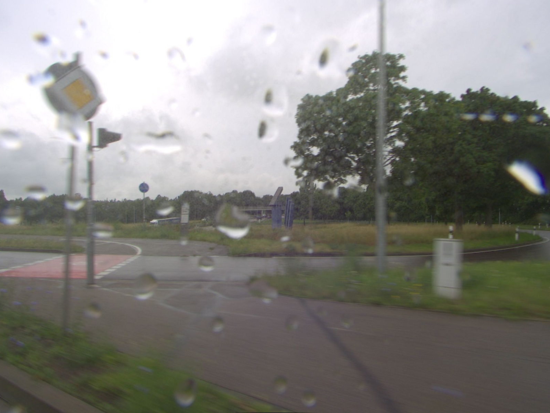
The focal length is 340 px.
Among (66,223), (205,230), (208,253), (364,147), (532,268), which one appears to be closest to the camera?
(532,268)

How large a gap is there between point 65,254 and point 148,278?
7.35 m

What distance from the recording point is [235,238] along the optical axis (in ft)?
59.4

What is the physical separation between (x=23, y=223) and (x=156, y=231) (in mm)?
13699

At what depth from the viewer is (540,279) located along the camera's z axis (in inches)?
266

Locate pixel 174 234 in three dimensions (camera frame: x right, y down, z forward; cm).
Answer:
(-628, 167, 2107)

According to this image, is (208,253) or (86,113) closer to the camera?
(86,113)

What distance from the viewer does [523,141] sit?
73.8ft

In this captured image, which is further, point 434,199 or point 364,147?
point 434,199

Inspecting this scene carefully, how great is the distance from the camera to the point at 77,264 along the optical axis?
36.4 ft

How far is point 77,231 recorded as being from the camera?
2209 centimetres

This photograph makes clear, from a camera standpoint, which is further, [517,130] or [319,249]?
[517,130]

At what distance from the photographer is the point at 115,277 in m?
8.65

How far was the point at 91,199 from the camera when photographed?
7606 mm

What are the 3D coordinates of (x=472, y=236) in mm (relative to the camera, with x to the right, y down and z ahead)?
(13906, 2048, 23824)

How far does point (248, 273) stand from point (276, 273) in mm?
2110

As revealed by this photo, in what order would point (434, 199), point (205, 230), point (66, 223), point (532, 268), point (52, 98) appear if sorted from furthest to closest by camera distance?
point (434, 199) > point (66, 223) > point (205, 230) > point (532, 268) > point (52, 98)

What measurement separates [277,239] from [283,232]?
71.0 inches

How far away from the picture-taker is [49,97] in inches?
135

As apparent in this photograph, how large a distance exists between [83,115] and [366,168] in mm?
19481

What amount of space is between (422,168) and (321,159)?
300 inches

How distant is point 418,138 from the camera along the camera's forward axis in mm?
16282

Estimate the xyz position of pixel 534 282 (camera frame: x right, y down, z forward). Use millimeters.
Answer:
(4642, 1311, 6037)
